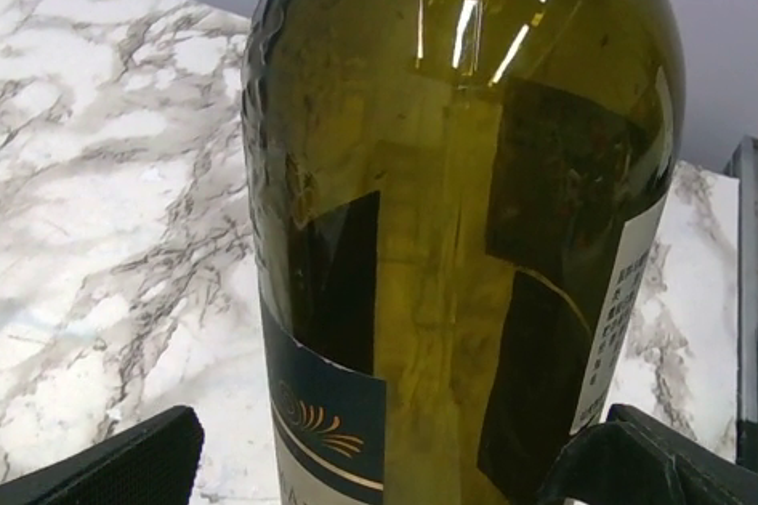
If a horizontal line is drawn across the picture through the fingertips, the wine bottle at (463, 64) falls above it.
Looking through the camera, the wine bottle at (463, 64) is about 89 millimeters away.
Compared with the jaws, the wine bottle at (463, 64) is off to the right.
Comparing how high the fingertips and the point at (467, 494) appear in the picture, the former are higher.
